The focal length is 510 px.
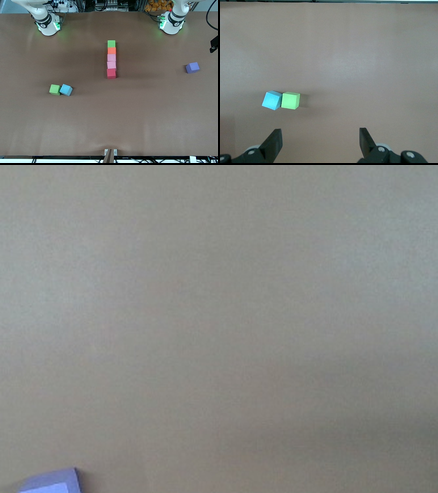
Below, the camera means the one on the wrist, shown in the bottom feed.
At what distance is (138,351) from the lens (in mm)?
633

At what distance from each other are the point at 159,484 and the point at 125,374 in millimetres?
151

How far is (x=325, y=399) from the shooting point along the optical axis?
25.87 inches

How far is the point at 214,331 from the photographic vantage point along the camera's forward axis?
641 mm

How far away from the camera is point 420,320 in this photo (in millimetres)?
666

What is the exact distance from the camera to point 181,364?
2.094 feet

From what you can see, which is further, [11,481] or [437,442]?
[437,442]

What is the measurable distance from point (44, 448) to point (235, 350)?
10.77 inches

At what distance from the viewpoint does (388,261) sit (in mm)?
661

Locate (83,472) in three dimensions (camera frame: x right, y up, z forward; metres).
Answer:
(-0.176, -0.186, 0.629)

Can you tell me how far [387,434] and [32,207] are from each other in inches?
20.77

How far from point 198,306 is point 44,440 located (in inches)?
10.23

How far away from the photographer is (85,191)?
2.041 feet

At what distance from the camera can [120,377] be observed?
631 mm

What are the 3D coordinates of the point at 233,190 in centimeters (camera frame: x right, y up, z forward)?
(1.6, 16.4, 64.0)

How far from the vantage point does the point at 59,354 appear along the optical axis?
62.3 centimetres

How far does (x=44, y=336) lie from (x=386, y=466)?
46.9 cm

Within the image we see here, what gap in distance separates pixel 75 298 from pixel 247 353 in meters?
0.224

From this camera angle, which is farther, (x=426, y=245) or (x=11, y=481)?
(x=426, y=245)

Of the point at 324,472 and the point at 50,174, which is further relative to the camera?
the point at 324,472

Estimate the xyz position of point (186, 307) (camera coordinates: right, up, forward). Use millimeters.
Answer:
(-41, 25, 637)
